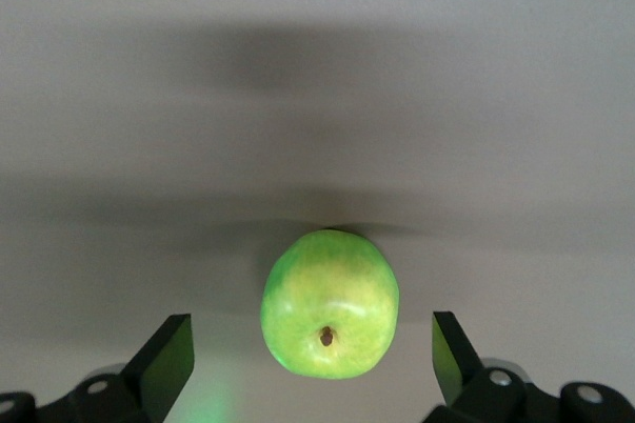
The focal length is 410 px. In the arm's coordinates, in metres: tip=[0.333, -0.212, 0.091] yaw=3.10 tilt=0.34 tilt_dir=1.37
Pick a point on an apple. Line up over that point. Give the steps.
Apple: pixel (331, 302)
Where the gripper would land: (328, 200)
Offset right in the image: about 0.004 m
Offset up in the image: about -0.026 m
Image right, in the arm's axes = (cos(yaw), sin(yaw)) = (cos(3.10), sin(3.10)) = (-0.999, 0.042)
Image up, in the arm's axes = (-sin(yaw), cos(yaw)) = (-0.042, -0.999)
Move = offset right * image right + offset up * image up = 0.004 * (-0.999, 0.042) + (-0.026) * (-0.042, -0.999) = (-0.003, 0.026) m
Target = tip + move = (0.333, -0.212) + (-0.003, 0.026) = (0.330, -0.186) m
Length of the move = sqrt((-0.003)^2 + 0.026^2) = 0.026 m
Already lined up (within 0.02 m)? 0.026 >= 0.02, so no
